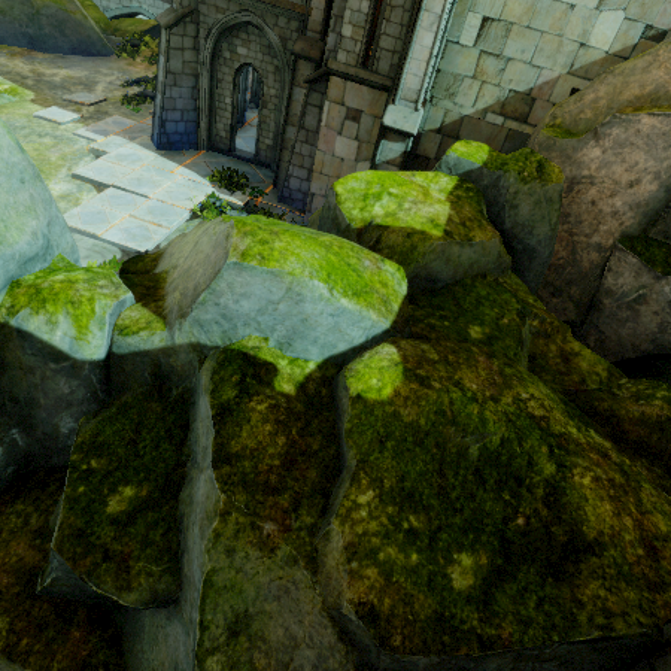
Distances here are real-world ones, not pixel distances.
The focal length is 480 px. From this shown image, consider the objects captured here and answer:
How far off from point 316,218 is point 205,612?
19.6 ft

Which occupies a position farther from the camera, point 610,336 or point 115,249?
point 115,249

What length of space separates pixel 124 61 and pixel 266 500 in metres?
24.6

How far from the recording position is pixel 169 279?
6.06 meters

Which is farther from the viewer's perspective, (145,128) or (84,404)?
(145,128)

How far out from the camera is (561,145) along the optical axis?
8.41 m

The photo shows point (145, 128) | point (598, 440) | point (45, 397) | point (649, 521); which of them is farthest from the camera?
point (145, 128)

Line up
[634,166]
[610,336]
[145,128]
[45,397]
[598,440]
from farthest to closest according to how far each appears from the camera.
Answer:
[145,128] → [610,336] → [634,166] → [45,397] → [598,440]

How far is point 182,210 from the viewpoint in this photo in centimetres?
1283

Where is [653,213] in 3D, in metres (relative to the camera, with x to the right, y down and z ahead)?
(5.51, -2.11, 7.88)

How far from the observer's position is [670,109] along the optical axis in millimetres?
7407

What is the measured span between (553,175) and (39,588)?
846cm

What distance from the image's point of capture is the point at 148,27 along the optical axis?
2507 centimetres

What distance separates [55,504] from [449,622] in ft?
13.2

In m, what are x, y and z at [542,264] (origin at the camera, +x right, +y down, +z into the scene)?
(3.54, -1.22, 7.93)

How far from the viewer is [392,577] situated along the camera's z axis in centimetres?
354

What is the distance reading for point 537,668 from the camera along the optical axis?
11.3 ft

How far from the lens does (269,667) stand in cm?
365

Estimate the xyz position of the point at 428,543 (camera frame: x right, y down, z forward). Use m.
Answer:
(0.73, 1.58, 3.75)

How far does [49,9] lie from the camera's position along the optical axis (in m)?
20.3

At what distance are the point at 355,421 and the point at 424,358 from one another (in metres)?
1.05

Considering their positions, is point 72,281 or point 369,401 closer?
point 369,401

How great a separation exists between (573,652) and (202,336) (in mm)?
4041
